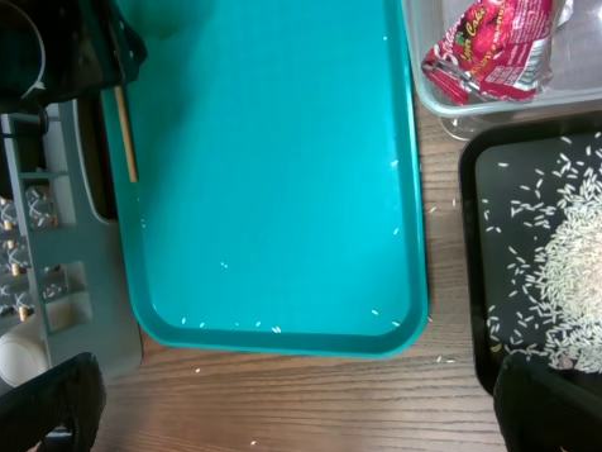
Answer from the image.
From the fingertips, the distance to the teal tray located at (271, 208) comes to 28.0 cm.
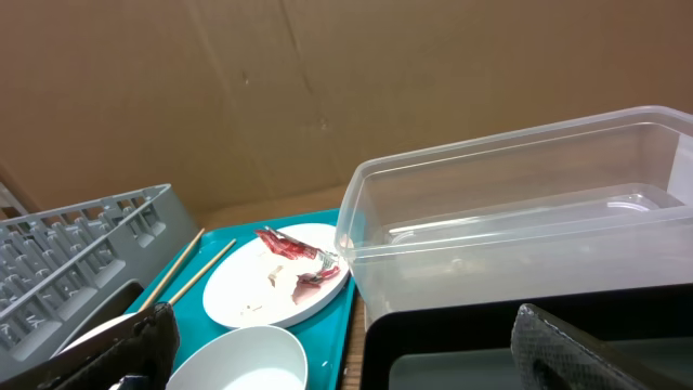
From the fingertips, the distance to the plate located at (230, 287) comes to 37.2 cm.
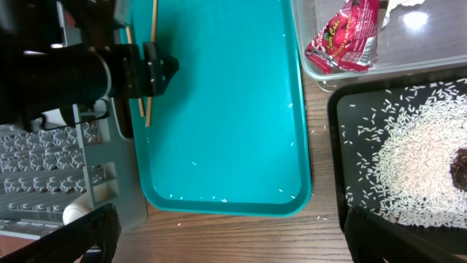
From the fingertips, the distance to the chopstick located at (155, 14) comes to 40.6 cm.
